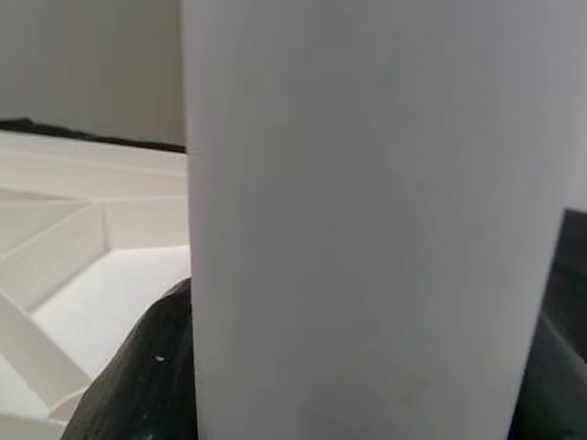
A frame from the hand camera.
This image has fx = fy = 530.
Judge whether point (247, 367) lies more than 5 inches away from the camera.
nope
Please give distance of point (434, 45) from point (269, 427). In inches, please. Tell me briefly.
Approximately 1.6 inches.
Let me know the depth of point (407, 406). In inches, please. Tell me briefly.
2.1 inches.
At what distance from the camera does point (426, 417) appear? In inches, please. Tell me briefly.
Close to 2.1 inches.
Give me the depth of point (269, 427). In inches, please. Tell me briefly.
About 2.1 inches from the camera.
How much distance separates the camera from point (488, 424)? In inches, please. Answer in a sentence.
It's roughly 2.2 inches from the lens.
